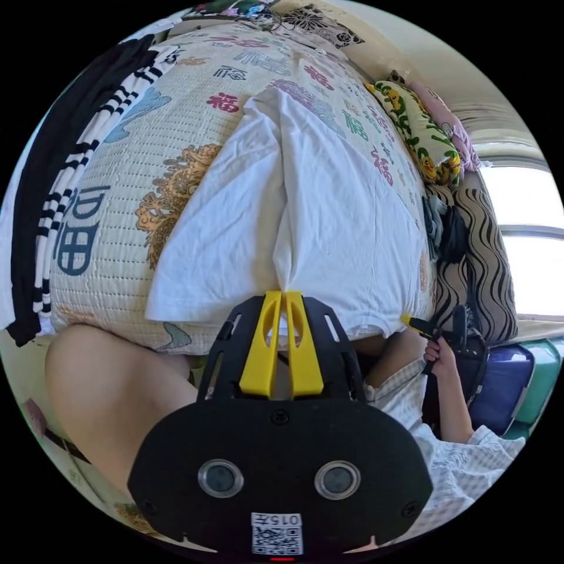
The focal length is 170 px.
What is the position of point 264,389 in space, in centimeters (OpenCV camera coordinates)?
(-0.8, 4.2, 6.0)

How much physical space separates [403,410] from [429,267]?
727 millimetres

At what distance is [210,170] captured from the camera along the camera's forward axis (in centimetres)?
14.1

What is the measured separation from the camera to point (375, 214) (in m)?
0.295

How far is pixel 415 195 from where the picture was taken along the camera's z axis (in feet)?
1.856

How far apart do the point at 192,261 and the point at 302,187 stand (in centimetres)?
15.7

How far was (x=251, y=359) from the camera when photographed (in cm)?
7.2

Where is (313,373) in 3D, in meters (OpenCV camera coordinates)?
(0.013, 0.037, 0.066)

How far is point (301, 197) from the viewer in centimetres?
18.5

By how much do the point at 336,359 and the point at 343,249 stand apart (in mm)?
201

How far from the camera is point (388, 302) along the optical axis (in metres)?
0.335

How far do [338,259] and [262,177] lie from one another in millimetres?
153

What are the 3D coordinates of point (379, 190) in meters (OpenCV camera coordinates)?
(0.227, -0.231, 0.315)

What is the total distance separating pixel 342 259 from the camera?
0.237m

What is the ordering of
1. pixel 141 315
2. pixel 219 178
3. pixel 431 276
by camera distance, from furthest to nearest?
pixel 431 276 → pixel 219 178 → pixel 141 315

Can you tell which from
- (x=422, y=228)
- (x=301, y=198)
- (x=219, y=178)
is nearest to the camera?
(x=219, y=178)

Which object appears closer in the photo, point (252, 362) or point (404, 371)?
point (252, 362)

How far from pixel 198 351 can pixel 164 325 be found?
49 mm

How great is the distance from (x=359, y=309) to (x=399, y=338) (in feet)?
1.124

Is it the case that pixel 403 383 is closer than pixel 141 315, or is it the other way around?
pixel 141 315

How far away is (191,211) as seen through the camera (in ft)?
0.421

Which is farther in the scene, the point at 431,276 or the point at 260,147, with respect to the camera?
the point at 431,276

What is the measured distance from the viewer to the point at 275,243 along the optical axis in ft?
0.613
